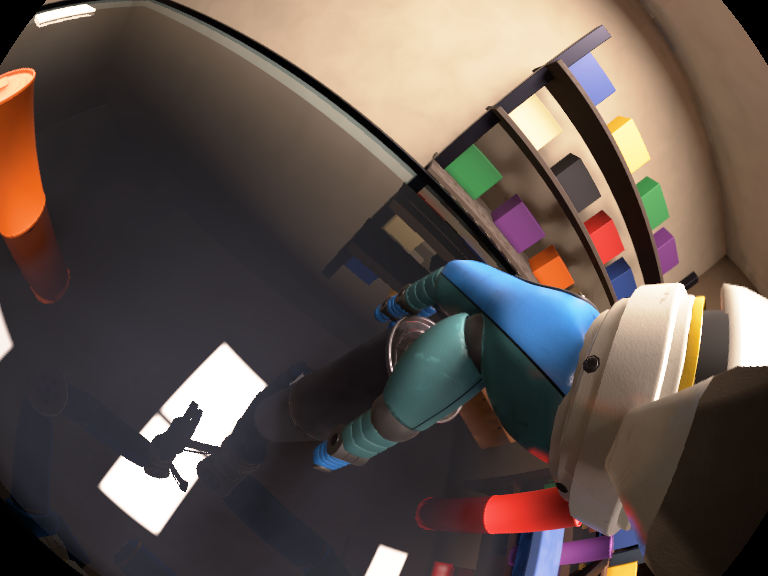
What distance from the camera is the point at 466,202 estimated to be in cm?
125.5

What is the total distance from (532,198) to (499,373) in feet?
7.51

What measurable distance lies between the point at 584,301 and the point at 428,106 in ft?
6.88

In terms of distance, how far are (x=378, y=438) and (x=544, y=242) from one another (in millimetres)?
2489

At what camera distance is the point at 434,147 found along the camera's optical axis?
1844 millimetres

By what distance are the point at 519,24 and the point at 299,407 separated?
234.6 centimetres

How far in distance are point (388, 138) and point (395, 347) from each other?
0.74 metres

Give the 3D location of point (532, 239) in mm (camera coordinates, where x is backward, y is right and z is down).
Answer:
(-1448, 910, -297)

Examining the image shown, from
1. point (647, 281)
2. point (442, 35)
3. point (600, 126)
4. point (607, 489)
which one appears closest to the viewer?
point (607, 489)

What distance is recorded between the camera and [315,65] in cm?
156.6

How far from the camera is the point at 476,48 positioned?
126.4 centimetres

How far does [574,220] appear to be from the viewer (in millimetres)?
1192

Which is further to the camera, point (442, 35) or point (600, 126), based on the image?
point (442, 35)

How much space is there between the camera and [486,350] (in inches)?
2.83

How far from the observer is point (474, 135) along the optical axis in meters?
1.17

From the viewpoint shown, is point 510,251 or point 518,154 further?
point 518,154

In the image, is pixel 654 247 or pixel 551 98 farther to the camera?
pixel 551 98

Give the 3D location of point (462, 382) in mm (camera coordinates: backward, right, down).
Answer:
(-79, 25, 30)

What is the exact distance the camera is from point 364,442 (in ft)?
0.32

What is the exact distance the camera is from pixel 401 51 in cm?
140.3

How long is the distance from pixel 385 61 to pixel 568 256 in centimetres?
227.7

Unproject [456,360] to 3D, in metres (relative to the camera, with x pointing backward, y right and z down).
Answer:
(-0.079, 0.023, 0.023)

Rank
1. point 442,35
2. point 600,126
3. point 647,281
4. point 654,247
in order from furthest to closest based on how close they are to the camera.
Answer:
point 647,281 > point 442,35 > point 654,247 > point 600,126
